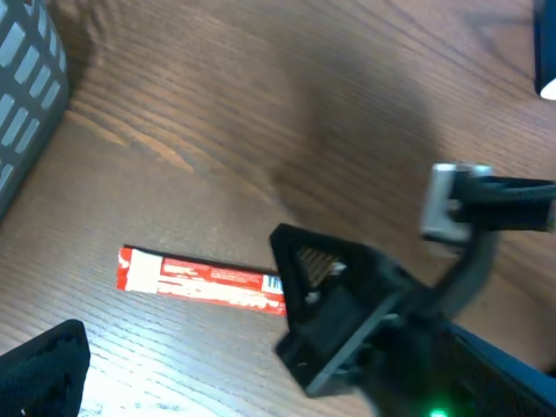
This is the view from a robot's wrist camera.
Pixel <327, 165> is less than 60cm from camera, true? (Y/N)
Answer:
Y
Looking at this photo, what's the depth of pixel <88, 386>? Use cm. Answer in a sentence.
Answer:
From where the picture was taken, pixel <88, 386> is about 28.7cm away.
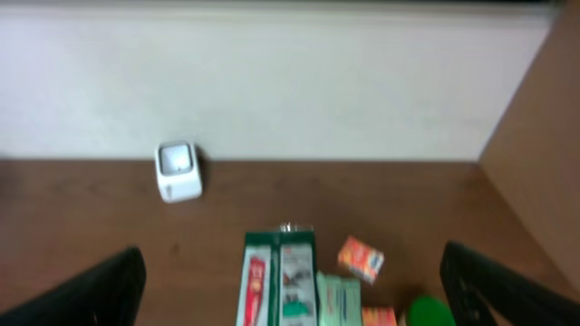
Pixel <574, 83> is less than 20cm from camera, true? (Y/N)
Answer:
N
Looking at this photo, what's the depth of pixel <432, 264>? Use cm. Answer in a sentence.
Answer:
From where the picture was taken, pixel <432, 264> is about 57.3cm away.
